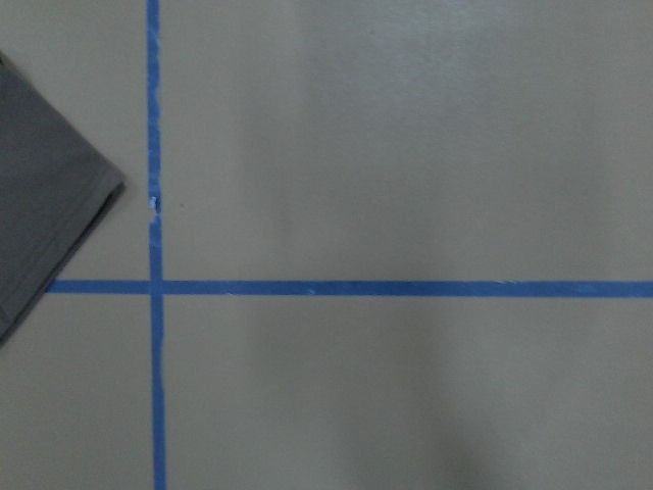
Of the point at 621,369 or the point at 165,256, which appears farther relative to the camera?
the point at 165,256

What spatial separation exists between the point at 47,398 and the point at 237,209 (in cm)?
19.8

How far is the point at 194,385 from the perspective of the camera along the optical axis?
32.1cm

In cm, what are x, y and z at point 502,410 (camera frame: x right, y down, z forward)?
(10.8, 10.3, 29.1)

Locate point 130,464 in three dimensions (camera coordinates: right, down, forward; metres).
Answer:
(-0.139, 0.155, 0.330)

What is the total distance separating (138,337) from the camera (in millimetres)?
328

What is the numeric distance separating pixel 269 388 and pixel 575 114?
0.840 feet

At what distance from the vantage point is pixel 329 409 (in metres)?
0.308

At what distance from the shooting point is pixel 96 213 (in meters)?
0.333

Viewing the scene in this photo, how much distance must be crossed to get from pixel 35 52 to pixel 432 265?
0.320 meters

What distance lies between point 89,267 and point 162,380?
0.095 meters

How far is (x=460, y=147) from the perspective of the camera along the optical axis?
0.954ft

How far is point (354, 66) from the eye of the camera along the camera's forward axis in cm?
30.0

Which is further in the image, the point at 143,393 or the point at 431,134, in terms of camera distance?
the point at 143,393

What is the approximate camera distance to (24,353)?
0.344 m

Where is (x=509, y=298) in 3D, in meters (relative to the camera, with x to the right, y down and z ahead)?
(0.111, 0.034, 0.288)

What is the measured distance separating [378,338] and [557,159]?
6.07 inches

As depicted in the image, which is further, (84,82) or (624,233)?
(84,82)

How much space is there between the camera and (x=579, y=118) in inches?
11.00

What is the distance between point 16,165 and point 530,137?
354 mm

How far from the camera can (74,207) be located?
0.335 metres
